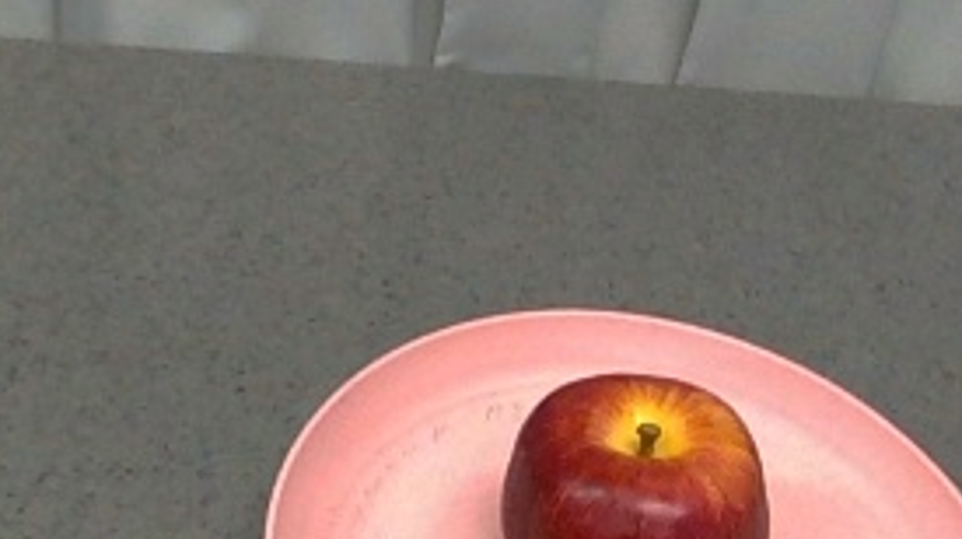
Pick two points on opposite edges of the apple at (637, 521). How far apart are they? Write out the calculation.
Physical size ≈ 7.4 cm
Edge pixels: (501, 521), (767, 521)
Size in pixels = 767 − 501 = 266 px
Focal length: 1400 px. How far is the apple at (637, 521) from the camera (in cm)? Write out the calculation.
Distance = focal length × physical size / size in pixels = 1400 × 7.4 / 266 = 38.9 cm
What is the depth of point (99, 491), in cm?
47.3
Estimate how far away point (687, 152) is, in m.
0.679
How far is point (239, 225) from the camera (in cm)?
60.7
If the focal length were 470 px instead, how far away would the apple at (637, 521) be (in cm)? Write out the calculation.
Distance = focal length × physical size / size in pixels = 470 × 7.4 / 266 = 13.1 cm
